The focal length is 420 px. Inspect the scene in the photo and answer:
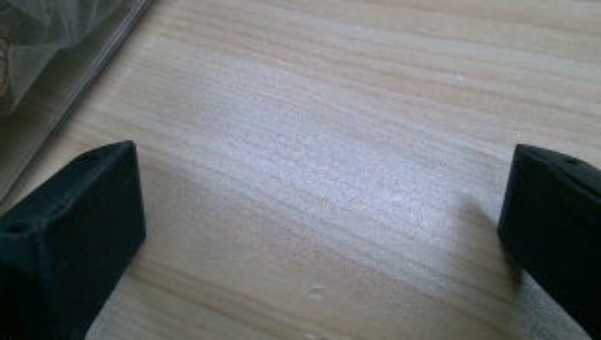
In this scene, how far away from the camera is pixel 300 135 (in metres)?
0.110

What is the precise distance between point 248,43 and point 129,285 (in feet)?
0.241

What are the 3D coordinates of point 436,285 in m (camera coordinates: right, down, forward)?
(0.031, 0.026, 0.096)

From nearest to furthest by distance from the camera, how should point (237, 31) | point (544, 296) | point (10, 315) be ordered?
1. point (10, 315)
2. point (544, 296)
3. point (237, 31)

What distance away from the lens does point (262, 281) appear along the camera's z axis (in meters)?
0.095

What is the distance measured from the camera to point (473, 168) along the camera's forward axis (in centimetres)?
10.8

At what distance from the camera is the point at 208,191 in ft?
0.340

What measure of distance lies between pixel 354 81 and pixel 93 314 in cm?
8.5

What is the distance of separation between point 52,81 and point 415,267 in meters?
0.108

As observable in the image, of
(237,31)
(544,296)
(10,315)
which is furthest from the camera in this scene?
(237,31)

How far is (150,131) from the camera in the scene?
0.361 feet

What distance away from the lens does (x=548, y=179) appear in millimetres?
78

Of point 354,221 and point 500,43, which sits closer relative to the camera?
point 354,221

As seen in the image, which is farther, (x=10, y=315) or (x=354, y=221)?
(x=354, y=221)

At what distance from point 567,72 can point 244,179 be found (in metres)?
0.097

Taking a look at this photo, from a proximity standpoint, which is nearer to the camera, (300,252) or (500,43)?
(300,252)

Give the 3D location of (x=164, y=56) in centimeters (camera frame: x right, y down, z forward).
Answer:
(-4.0, -3.3, 12.0)

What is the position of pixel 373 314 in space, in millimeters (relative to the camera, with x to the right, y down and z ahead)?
(16, 31, 93)

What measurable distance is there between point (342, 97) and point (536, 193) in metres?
0.054

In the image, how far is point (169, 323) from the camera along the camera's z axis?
0.300 ft

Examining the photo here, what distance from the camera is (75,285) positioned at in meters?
0.063

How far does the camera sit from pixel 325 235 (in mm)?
100

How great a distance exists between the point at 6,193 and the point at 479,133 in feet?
0.402
